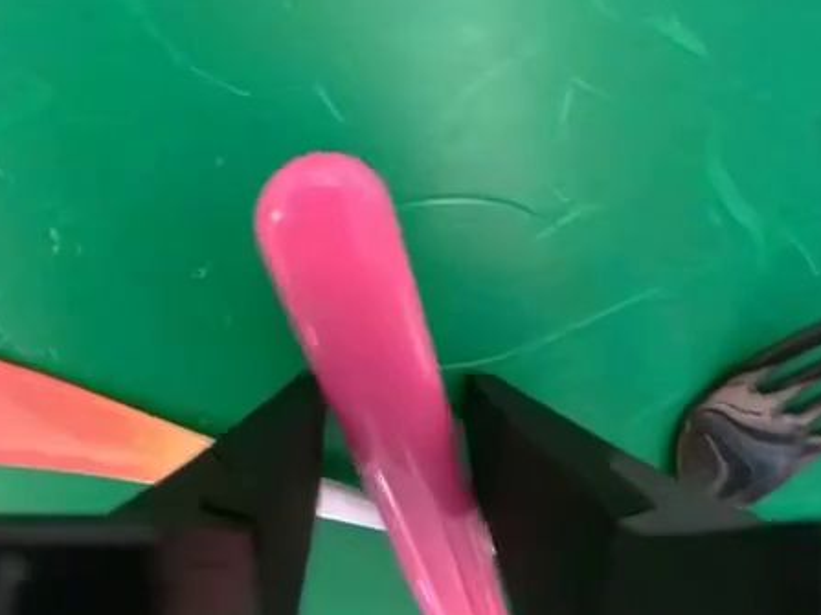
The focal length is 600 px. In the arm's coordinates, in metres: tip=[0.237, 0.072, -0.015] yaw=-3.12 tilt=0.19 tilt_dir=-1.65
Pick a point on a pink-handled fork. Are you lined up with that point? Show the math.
Pink-handled fork: at (368, 360)
Where the gripper would land: (402, 398)
Error right in the picture ≈ -0.008 m
Error up in the picture ≈ 0.012 m
Picture right, in the arm's axes = (cos(yaw), sin(yaw)) = (cos(-3.12), sin(-3.12)) = (-1.000, -0.022)
Picture up, in the arm's axes = (-sin(yaw), cos(yaw)) = (0.022, -1.000)
Move = error right × picture right + error up × picture up = -0.008 × (-1.000, -0.022) + 0.012 × (0.022, -1.000) = (0.008, -0.012) m
New position = tip + move = (0.237, 0.072) + (0.008, -0.012) = (0.245, 0.060) m
Distance to move = √(0.008² + (-0.012)²) = 0.014 m
Lined up (within 0.02 m)? 0.014 < 0.02, so yes
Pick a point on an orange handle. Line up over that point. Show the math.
Orange handle: at (21, 419)
Where the gripper would land: (402, 398)
Error right in the picture ≈ -0.063 m
Error up in the picture ≈ 0.000 m
Picture right, in the arm's axes = (cos(yaw), sin(yaw)) = (cos(-3.12), sin(-3.12)) = (-1.000, -0.022)
Picture up, in the arm's axes = (-sin(yaw), cos(yaw)) = (0.022, -1.000)
Move = error right × picture right + error up × picture up = -0.063 × (-1.000, -0.022) + 0.000 × (0.022, -1.000) = (0.063, 0.001) m
New position = tip + move = (0.237, 0.072) + (0.063, 0.001) = (0.300, 0.073) m
Distance to move = √(0.063² + 0.001²) = 0.063 m
Lined up to begin with (within 0.02 m)? 0.063 ≥ 0.02, so no
